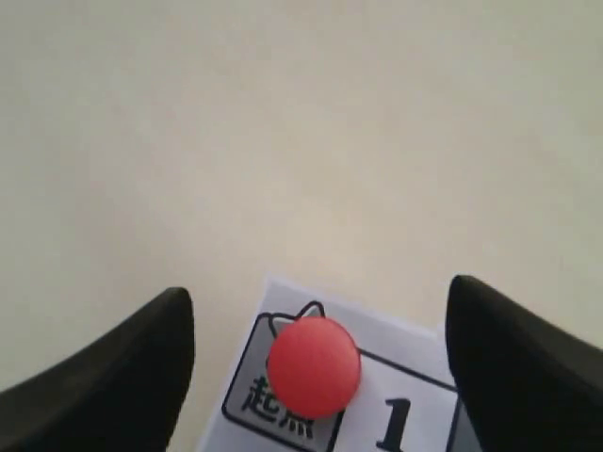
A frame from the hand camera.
From the camera's viewpoint, the farther of the spot at (x=325, y=137) and the spot at (x=103, y=56) is the spot at (x=103, y=56).
From the camera's viewpoint, the farther of the spot at (x=574, y=235) and the spot at (x=73, y=176) is the spot at (x=73, y=176).
In camera coordinates, the spot at (x=499, y=215) has a depth of 24.0 cm.
From the lens, the spot at (x=218, y=281) is about 24.5 cm away.
Seen from the camera, the spot at (x=442, y=274) lies at a depth of 23.2 cm.
